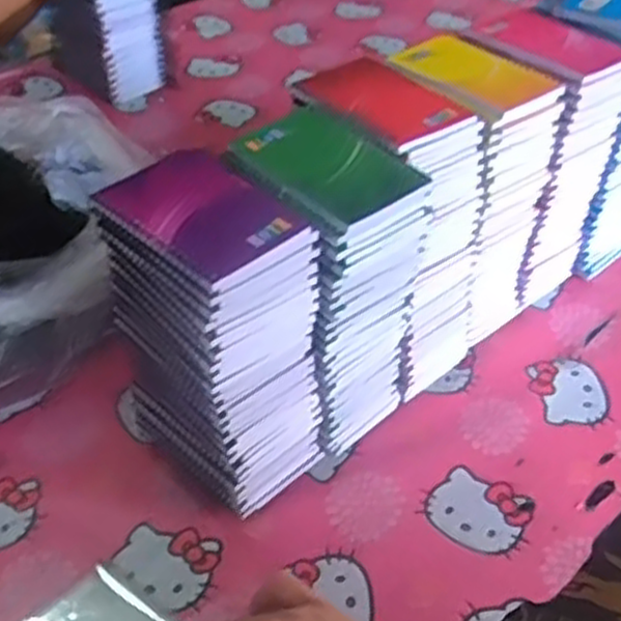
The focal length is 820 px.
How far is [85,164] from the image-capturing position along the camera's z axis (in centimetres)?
78.6

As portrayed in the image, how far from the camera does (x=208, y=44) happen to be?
136.7cm

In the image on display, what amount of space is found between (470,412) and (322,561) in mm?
208

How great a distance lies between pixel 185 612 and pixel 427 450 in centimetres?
25.2

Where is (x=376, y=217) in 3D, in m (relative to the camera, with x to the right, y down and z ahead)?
(0.045, -0.063, 0.553)

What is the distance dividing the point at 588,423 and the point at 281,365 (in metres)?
0.330

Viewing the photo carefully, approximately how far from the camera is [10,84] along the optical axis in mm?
1261

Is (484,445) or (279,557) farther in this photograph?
(484,445)

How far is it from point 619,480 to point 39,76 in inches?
40.53

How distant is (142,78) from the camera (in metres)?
1.189

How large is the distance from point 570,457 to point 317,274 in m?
0.330

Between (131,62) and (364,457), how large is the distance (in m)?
0.718

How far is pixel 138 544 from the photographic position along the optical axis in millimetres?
657

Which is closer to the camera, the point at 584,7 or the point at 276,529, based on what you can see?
the point at 276,529

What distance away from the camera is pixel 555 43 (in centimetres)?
74.2

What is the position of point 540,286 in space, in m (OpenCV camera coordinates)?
(0.243, -0.025, 0.866)

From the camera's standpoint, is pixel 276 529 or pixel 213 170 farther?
pixel 276 529

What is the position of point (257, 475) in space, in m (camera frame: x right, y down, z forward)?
(-0.041, 0.128, 0.637)

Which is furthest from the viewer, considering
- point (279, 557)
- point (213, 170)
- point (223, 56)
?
point (223, 56)

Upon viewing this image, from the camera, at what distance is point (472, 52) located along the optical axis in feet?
2.376

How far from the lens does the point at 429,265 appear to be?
2.104ft

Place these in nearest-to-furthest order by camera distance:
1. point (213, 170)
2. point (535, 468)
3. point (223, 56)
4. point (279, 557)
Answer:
point (213, 170), point (279, 557), point (535, 468), point (223, 56)

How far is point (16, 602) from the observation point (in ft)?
2.048
